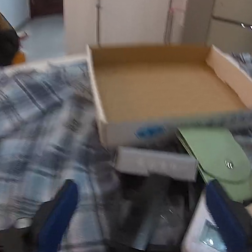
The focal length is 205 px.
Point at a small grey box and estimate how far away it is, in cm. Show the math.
Location: (155, 164)
Edges: (116, 158), (196, 168)
Size in pixels = sqrt((196 - 116)^2 + (168 - 158)^2) = 81 px
True size: about 6.6 cm
Depth = focal length * true size / size in pixels = 205 * 6.6 / 81 = 16.7 cm
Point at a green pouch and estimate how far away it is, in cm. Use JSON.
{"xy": [222, 163], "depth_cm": 18.3}
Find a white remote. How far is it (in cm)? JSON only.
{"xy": [204, 239], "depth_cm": 11.8}
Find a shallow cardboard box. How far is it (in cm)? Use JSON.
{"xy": [169, 90], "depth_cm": 30.8}
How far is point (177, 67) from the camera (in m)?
0.362
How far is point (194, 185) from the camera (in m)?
0.171
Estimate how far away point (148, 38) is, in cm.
154.0
